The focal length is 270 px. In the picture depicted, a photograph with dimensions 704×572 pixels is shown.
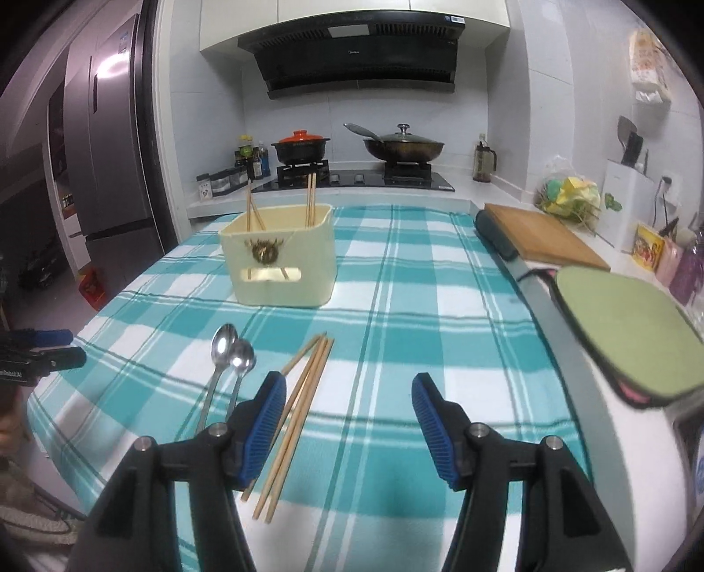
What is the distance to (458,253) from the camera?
0.531 m

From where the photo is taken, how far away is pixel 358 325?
0.365 meters

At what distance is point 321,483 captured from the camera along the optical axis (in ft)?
0.636

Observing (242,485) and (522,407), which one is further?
(522,407)

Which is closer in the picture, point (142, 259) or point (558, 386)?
point (558, 386)

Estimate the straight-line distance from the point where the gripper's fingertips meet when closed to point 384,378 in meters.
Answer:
0.170

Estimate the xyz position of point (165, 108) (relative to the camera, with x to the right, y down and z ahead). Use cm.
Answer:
(-65.8, -70.9, 61.0)

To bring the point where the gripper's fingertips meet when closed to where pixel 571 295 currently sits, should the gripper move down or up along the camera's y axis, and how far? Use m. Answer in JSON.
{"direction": "up", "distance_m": 0.048}

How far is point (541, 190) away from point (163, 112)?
1328 mm

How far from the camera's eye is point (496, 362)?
0.290 metres

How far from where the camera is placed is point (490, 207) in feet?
1.874

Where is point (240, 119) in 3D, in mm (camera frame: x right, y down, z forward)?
(-561, -970, 1096)

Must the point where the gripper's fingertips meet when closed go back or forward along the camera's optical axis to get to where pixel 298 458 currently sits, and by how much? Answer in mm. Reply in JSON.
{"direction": "forward", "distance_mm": 86}

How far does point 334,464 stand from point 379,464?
40 mm

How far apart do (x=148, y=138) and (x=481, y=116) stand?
4.731ft

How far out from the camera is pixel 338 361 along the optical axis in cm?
31.4

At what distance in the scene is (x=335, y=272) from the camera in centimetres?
46.0

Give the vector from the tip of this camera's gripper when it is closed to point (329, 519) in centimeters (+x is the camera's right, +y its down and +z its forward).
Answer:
(-1.5, 13.6, 3.6)

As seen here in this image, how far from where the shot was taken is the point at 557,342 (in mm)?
264

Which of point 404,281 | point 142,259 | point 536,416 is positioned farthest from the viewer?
point 142,259

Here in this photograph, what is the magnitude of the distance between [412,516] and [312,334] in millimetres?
251

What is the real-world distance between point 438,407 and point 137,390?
14.53 inches

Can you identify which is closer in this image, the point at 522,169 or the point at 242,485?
the point at 242,485

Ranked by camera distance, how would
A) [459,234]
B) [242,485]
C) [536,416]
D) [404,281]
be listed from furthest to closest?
[459,234] > [404,281] > [536,416] > [242,485]

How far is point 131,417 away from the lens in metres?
0.231

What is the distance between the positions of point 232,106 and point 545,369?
1547mm

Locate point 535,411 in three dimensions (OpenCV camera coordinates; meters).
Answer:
(0.204, 0.116, 0.224)
